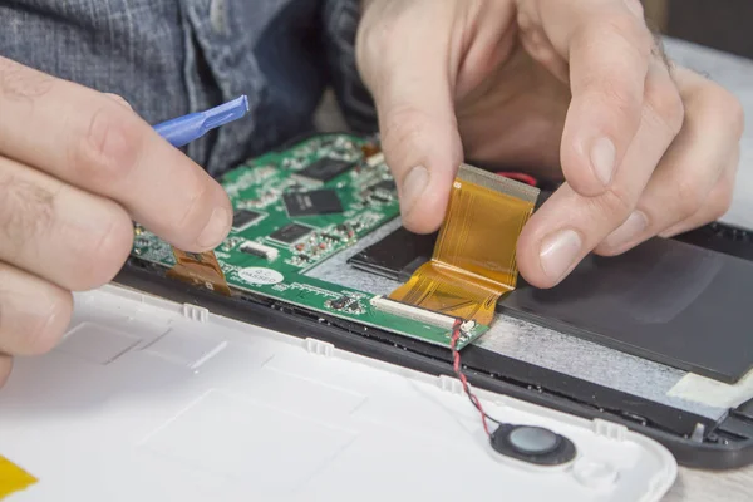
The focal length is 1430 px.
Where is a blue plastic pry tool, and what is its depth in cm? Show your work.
Location: (201, 122)
Opposite edges: (162, 136), (247, 104)
Apparent size = sqrt((247 - 162)^2 + (136 - 104)^2) = 91 px
True size: about 2.4 cm
Depth = focal length * true size / apparent size = 1430 * 2.4 / 91 = 37.7 cm
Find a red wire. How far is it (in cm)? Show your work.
Location: (462, 375)
Opposite edges: (456, 319), (487, 434)
Apparent size = sqrt((487 - 456)^2 + (434 - 319)^2) = 119 px
True size: about 3.3 cm
Depth = focal length * true size / apparent size = 1430 * 3.3 / 119 = 39.7 cm
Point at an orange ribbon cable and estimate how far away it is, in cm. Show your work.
Location: (473, 247)
Opposite edges: (441, 313), (507, 178)
Apparent size = sqrt((507 - 441)^2 + (313 - 178)^2) = 150 px
True size: about 4.4 cm
Depth = focal length * true size / apparent size = 1430 * 4.4 / 150 = 41.9 cm
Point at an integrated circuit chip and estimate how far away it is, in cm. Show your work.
Location: (313, 202)
Opposite edges: (283, 201), (341, 202)
Apparent size = sqrt((341 - 283)^2 + (202 - 201)^2) = 58 px
True size: about 2.0 cm
Depth = focal length * true size / apparent size = 1430 * 2.0 / 58 = 49.3 cm
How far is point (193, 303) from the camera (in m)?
0.418
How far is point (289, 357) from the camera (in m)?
0.393
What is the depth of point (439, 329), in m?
0.396
